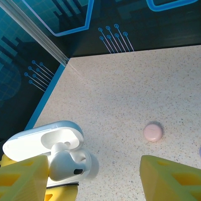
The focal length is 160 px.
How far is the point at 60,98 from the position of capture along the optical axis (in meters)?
0.754

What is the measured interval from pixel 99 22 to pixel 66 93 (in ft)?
1.085

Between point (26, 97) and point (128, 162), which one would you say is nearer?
point (128, 162)

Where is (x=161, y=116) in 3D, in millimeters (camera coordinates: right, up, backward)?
(170, -46, -468)

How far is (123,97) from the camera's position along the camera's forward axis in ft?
1.872

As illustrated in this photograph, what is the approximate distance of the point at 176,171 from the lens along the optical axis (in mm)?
71

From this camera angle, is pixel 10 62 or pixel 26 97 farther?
pixel 26 97

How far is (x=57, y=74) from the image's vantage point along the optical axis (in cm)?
89.5

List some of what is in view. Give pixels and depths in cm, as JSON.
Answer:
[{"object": "loose earbud", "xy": [65, 164], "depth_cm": 9.9}]

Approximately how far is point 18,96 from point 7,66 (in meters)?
0.144

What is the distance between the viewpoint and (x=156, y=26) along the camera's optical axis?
525mm

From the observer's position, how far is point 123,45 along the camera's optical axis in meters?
0.659

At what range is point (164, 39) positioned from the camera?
55.7 cm

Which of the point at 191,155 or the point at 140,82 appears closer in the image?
the point at 191,155

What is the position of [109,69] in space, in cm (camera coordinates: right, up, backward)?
(3.5, 13.0, -68.2)

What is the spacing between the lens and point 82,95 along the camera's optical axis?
685mm

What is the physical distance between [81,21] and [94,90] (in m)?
0.271

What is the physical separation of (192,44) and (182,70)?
0.101m
